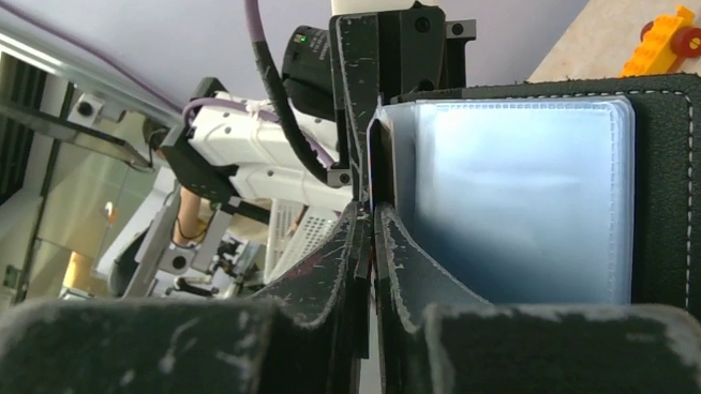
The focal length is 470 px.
For the next grasp on the yellow toy, shift left or shift right?
right
Distance from the jaw tips to the yellow toy along the approach axis in centimetres?
26.0
